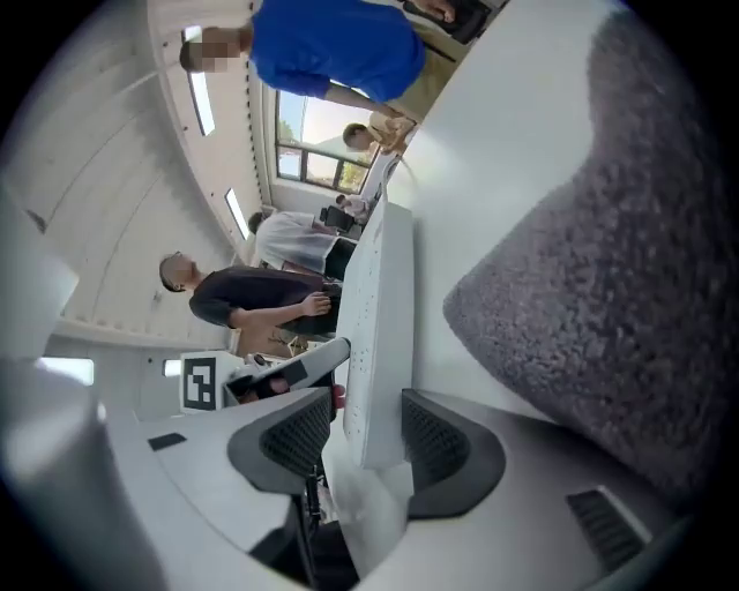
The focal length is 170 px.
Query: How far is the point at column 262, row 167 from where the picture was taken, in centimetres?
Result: Depth: 285.4 centimetres.
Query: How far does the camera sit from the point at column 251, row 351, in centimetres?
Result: 334.5 centimetres, roughly.
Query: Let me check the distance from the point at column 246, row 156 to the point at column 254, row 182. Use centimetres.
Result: 74.2 centimetres
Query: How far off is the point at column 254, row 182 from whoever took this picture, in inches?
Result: The camera is 120.5 inches from the point at column 254, row 182.
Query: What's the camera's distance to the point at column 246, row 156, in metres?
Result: About 2.357 metres.
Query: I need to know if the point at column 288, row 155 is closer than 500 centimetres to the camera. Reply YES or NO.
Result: YES
